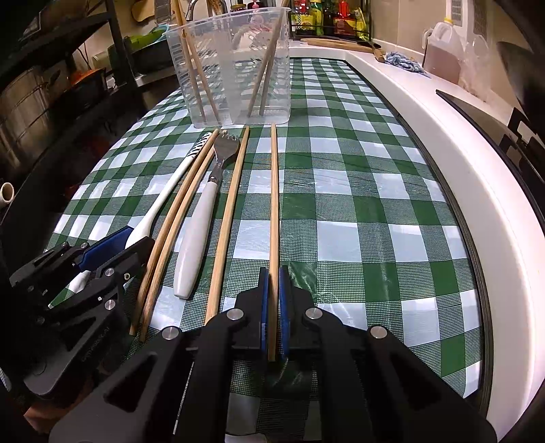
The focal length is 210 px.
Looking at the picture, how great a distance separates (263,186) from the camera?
178 millimetres

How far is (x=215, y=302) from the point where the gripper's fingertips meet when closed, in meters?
0.039

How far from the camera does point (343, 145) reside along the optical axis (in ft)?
0.682

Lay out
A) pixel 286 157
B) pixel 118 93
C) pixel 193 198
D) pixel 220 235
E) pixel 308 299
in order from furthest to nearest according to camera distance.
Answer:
pixel 118 93 → pixel 286 157 → pixel 193 198 → pixel 220 235 → pixel 308 299

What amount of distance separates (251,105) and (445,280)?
272 mm

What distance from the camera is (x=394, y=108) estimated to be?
9.85 inches

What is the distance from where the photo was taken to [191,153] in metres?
0.213

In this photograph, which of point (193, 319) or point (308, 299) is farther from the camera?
point (193, 319)

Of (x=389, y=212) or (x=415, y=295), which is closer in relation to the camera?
(x=415, y=295)

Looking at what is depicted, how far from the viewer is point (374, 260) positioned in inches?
5.11

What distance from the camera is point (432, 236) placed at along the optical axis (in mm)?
134

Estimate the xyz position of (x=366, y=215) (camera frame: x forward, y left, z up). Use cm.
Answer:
(15.2, -7.4, 0.6)

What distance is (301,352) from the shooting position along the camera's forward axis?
6.6 cm

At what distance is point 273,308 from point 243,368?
0.041 m

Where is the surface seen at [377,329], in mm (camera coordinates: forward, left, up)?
(66, -41, -41)

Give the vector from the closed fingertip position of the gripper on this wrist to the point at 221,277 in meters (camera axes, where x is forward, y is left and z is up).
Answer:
(0.000, 0.034, 0.001)

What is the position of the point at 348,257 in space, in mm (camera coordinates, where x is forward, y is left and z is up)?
(133, -52, -23)

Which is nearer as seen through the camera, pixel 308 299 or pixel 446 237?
pixel 308 299

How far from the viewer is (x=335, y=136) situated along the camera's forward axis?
22.0 centimetres

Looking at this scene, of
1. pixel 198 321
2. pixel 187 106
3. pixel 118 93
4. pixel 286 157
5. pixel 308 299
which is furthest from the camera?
pixel 118 93

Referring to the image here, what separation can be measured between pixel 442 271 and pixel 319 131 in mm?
198

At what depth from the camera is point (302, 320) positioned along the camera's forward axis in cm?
7.8

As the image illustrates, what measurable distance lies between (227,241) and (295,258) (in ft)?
0.164

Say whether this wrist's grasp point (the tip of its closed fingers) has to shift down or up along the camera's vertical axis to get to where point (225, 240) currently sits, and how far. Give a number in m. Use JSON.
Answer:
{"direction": "up", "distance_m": 0.024}

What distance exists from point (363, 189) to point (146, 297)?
19.2 cm

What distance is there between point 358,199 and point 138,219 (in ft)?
0.653

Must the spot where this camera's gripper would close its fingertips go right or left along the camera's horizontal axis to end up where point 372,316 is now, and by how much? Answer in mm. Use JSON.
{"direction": "right", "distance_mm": 60}
